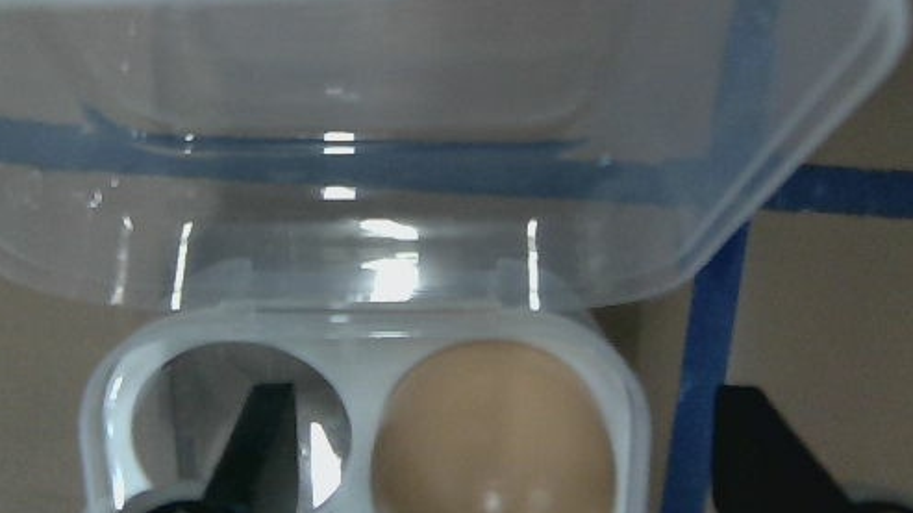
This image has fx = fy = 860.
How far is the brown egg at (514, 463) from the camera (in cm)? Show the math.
Actual size ≈ 4.0 cm
Endpoints: (373, 463), (613, 463)
Size in the image = 613 - 373 = 240 px
Distance = focal length · actual size / size in the image = 860 · 4.0 / 240 = 14.3 cm
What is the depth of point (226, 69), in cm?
17.3
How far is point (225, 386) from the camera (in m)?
0.175
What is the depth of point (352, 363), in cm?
15.5
